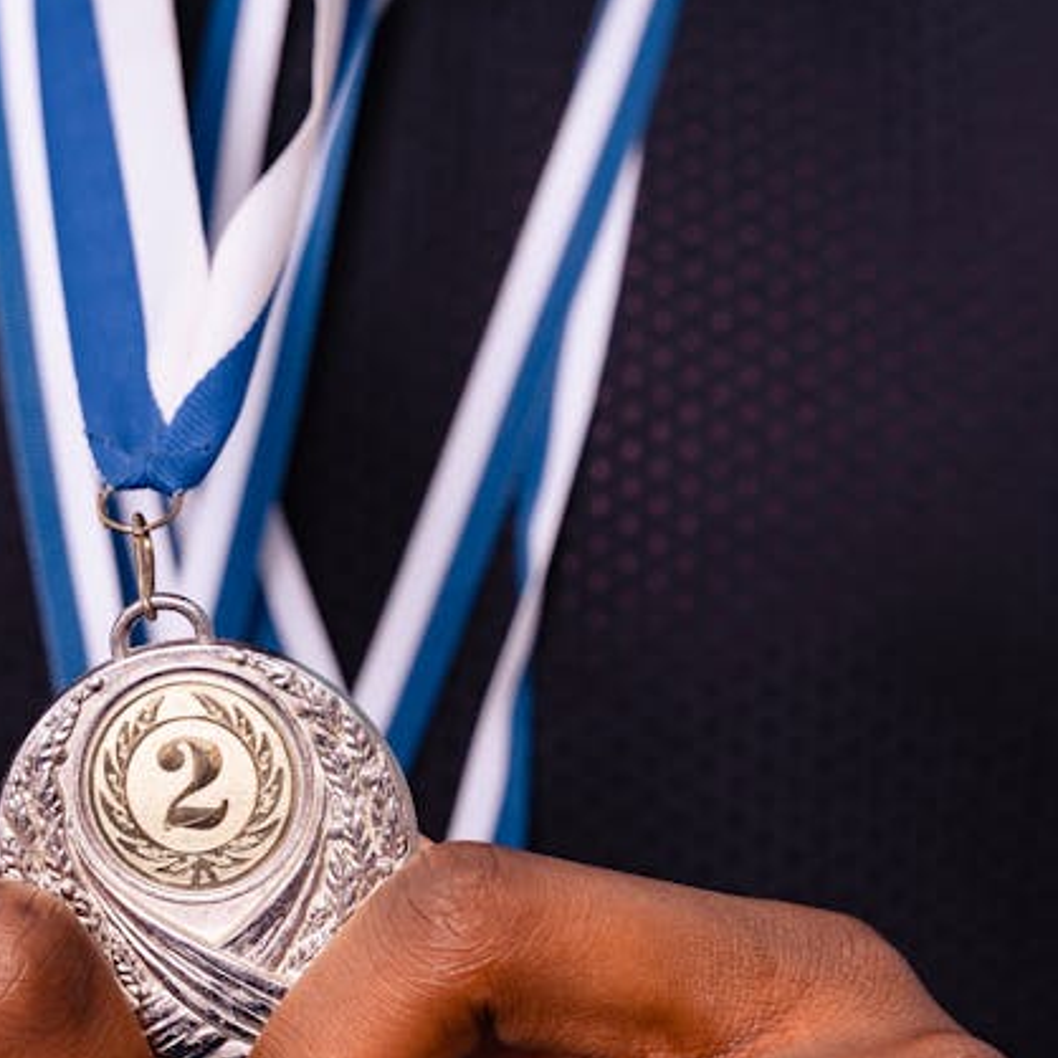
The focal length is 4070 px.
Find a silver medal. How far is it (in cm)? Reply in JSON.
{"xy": [206, 826], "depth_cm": 48.5}
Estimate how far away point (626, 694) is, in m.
0.575
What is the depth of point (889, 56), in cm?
58.4
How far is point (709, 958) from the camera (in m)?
0.465
